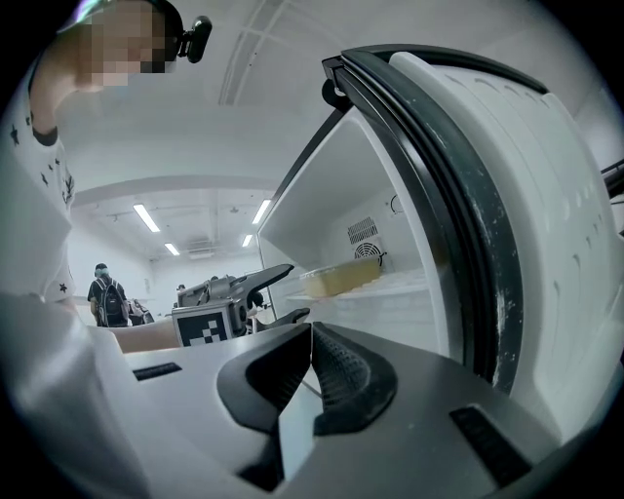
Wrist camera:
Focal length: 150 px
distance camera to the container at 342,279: 23.5 cm
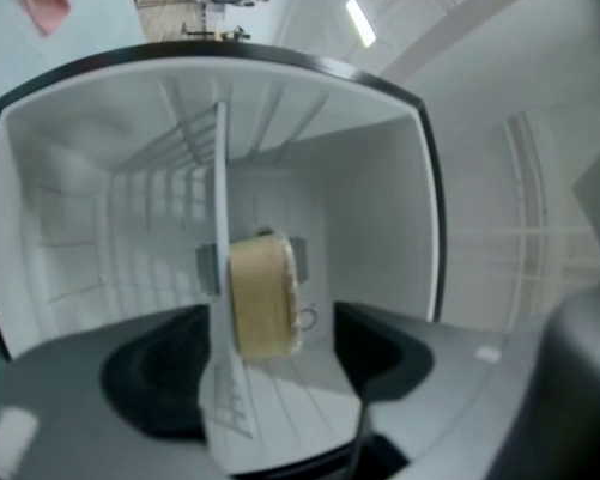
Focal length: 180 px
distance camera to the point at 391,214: 20.3 cm
